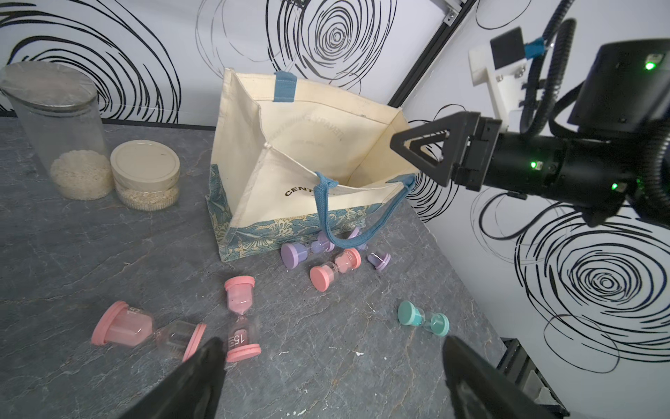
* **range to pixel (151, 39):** 15.7 inches
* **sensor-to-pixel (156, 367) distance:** 11.0 inches
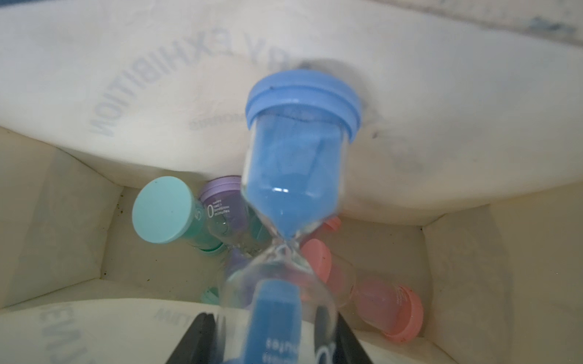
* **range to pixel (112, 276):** 9.2 inches
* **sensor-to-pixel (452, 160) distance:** 4.9 inches
